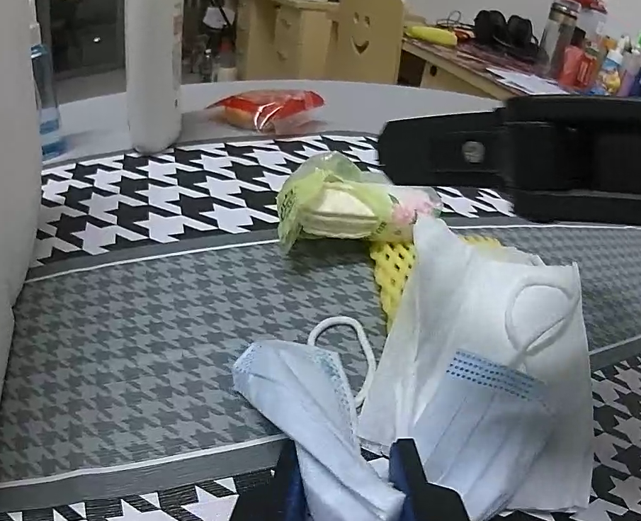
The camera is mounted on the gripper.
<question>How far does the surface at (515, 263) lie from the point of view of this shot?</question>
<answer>Close to 16.6 centimetres.</answer>
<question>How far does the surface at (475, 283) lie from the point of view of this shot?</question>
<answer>Close to 15.4 centimetres.</answer>
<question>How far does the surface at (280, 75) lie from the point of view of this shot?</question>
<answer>Close to 181.7 centimetres.</answer>
